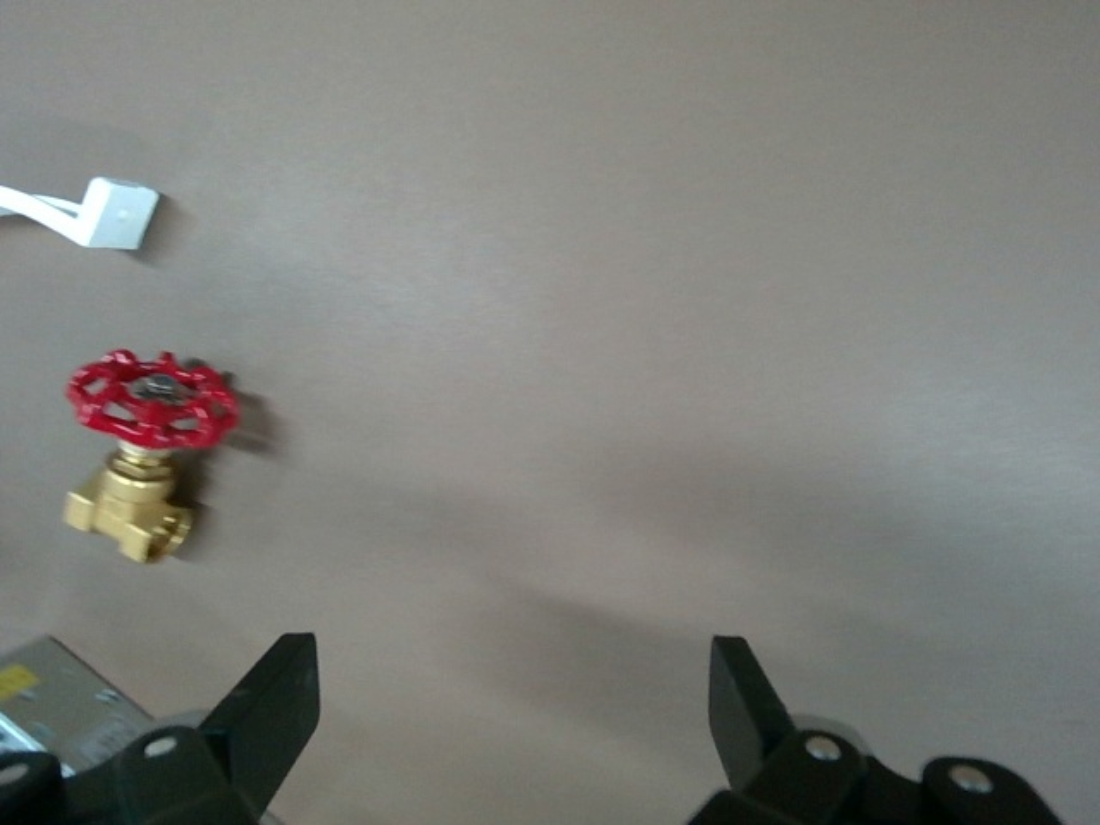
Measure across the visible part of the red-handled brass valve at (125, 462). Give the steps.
Real size ~ 7.0 cm
Endpoints: (96, 531), (172, 356)
Size in pixels = sqrt((172 - 96)**2 + (531 - 356)**2) = 191 px
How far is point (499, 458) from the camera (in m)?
0.250
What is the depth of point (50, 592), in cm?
27.1
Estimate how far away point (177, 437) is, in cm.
22.0
